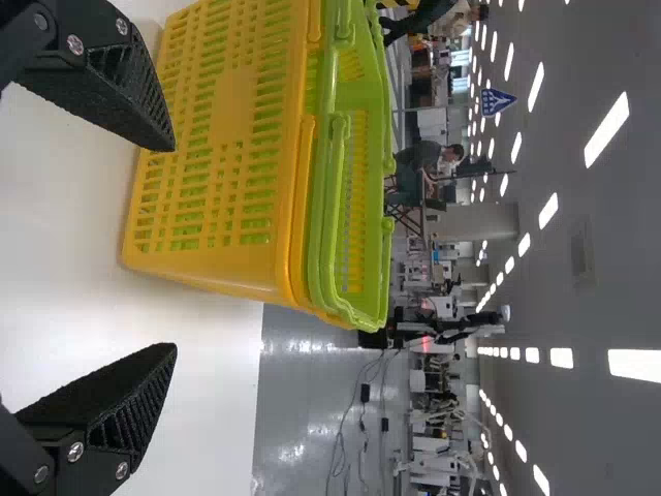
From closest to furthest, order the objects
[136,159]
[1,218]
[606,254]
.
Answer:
1. [1,218]
2. [136,159]
3. [606,254]

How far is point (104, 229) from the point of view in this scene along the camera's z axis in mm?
358

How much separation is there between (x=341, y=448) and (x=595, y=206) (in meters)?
3.85

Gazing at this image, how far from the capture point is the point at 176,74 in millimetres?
407

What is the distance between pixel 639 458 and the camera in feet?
12.46

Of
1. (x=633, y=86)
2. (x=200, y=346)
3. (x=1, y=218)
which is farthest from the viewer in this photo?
(x=633, y=86)

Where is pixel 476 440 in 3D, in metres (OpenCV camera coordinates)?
(3.035, 4.196, 8.668)

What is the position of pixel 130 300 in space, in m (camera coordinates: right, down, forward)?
(-0.195, 0.052, 0.386)

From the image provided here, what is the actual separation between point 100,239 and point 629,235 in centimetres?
466.8

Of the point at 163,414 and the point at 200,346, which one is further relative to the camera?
the point at 200,346

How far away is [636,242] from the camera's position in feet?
12.34

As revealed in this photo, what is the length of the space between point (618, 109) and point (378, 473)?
5184 mm

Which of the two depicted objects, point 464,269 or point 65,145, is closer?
point 65,145

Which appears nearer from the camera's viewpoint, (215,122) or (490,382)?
(215,122)

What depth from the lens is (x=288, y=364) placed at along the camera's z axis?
2.59m

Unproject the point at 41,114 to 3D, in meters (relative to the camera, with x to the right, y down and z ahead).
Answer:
(-0.222, -0.100, 0.305)

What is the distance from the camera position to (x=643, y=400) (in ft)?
12.12

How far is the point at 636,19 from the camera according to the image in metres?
3.70

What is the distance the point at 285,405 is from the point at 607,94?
14.661ft

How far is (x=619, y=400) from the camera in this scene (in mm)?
4170

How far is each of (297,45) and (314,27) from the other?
0.02m

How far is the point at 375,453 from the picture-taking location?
206.72 inches

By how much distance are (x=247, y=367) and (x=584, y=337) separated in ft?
18.12
